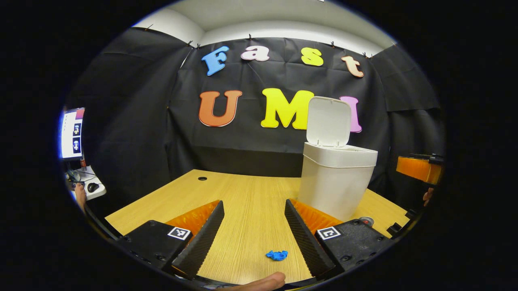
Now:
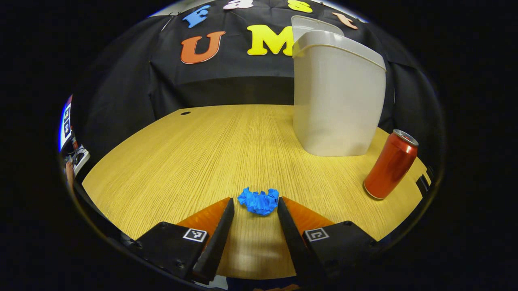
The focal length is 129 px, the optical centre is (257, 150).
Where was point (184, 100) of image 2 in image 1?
[199, 160]
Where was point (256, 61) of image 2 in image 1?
[268, 135]
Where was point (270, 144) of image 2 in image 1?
[280, 226]
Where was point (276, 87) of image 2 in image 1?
[284, 162]
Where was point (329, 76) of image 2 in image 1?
[330, 189]
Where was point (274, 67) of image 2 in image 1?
[283, 142]
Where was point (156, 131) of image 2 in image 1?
[178, 195]
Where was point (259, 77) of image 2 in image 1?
[270, 152]
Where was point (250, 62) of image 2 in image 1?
[262, 135]
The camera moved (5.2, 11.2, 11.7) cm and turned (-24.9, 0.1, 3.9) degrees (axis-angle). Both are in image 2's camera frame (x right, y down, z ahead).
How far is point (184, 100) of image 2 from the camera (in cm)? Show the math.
In image 1: (199, 160)
Lens distortion: too large to triangulate
Estimated depth ≈ 62.0 cm
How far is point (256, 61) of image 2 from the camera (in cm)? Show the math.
In image 1: (268, 135)
Lens distortion: too large to triangulate
Estimated depth ≈ 51.9 cm
